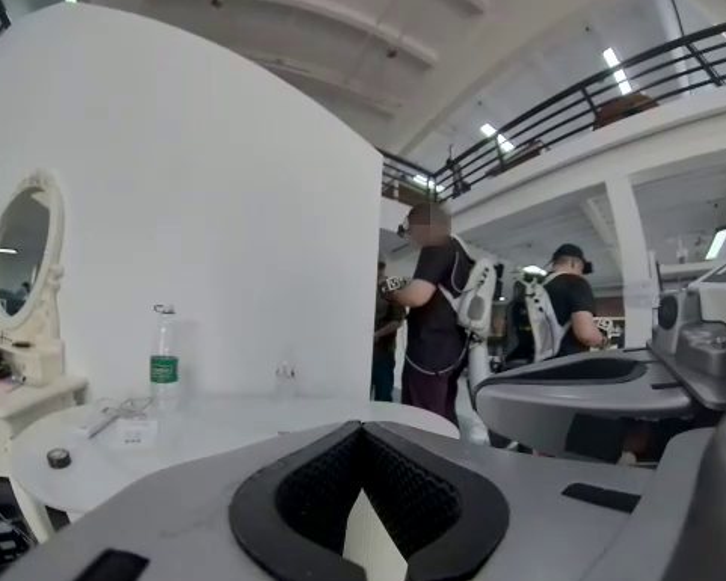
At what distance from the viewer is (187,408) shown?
0.545 m

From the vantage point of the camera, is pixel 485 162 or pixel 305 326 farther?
pixel 485 162

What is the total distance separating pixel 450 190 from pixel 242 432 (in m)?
4.052

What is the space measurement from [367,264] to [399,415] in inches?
26.09

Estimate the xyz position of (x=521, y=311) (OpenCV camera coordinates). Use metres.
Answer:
(0.857, 0.102, 1.097)

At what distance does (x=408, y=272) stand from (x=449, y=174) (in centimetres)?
188.8

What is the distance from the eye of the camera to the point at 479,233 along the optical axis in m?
2.769

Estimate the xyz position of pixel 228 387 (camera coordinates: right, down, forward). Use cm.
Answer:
(-50.9, 36.0, 73.9)

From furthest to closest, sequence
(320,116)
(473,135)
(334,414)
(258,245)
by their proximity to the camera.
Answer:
(473,135) > (320,116) > (258,245) > (334,414)

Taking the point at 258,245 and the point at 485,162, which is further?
the point at 485,162

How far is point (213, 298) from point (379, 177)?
991 mm

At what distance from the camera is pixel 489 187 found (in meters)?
2.375

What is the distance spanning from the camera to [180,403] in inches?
22.19

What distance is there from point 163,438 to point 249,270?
24.53 inches

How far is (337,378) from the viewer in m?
0.933

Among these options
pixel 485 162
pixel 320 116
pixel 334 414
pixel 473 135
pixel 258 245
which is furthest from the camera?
pixel 473 135

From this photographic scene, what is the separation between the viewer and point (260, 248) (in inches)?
33.42

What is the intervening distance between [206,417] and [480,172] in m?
3.934

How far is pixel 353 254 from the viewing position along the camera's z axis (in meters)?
1.036

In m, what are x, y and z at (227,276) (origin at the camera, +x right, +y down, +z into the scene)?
(-0.510, -0.058, 0.784)

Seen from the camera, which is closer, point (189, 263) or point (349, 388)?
point (189, 263)

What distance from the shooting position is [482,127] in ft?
14.652

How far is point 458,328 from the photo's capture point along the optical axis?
1.098 metres
